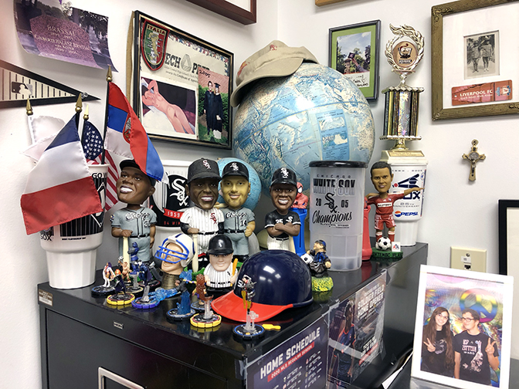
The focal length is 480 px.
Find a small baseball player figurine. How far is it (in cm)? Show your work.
Location: (203, 207)
Endpoints: (195, 272), (204, 158)
Apparent span = √((204 - 195)² + (272 - 158)²) = 114 px
True span ≈ 19.7 cm
Distance = focal length × true span / apparent span = 480 × 19.7 / 114 = 82.9 cm
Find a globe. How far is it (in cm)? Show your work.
Location: (303, 122)
Endpoints: (233, 136), (371, 111)
Apparent span = √((371 - 233)² + (136 - 111)²) = 140 px
True span ≈ 28.5 cm
Distance = focal length × true span / apparent span = 480 × 28.5 / 140 = 97.7 cm
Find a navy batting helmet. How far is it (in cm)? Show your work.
Location: (269, 286)
Endpoints: (215, 311), (307, 267)
Apparent span = √((307 - 215)² + (311 - 267)²) = 102 px
True span ≈ 14.7 cm
Distance = focal length × true span / apparent span = 480 × 14.7 / 102 = 69.2 cm
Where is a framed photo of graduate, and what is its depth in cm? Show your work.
Location: (181, 85)
Endpoints: (137, 11), (217, 147)
Apparent span = √((217 - 137)² + (147 - 11)²) = 158 px
True span ≈ 34.7 cm
Distance = focal length × true span / apparent span = 480 × 34.7 / 158 = 105.4 cm
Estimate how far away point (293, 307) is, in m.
0.70
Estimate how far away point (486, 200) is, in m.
1.11
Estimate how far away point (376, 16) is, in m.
1.24
